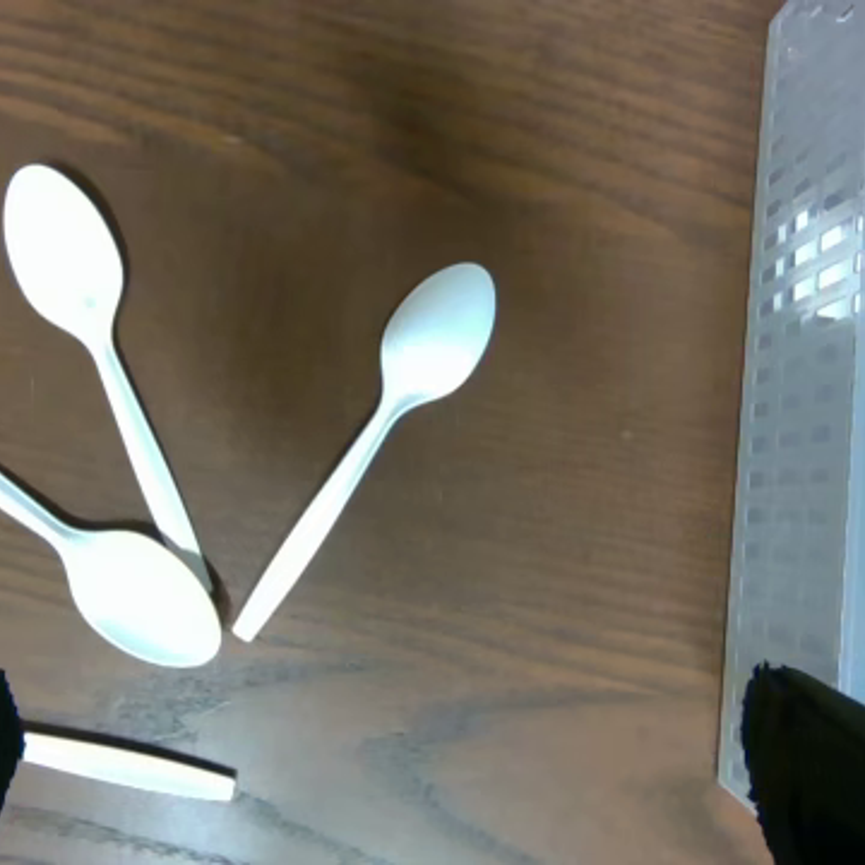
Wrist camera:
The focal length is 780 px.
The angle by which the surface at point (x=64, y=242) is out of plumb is 83°.
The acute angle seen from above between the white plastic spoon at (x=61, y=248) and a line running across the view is 74°.
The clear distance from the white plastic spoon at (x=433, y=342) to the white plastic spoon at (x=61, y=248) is 15 mm.
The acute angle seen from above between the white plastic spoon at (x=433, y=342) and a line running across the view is 63°.
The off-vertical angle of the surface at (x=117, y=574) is 84°.
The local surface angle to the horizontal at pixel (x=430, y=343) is 1°.
